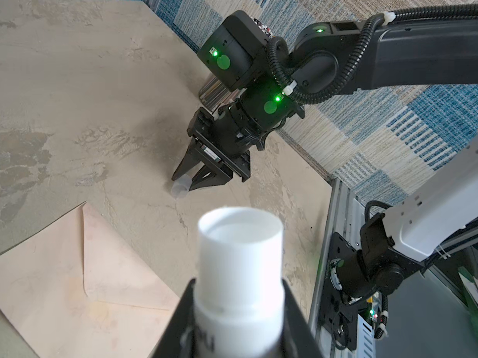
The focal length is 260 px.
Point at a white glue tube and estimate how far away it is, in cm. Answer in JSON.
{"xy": [239, 289], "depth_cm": 6.1}
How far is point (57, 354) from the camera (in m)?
0.224
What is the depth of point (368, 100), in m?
0.630
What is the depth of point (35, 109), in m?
0.348
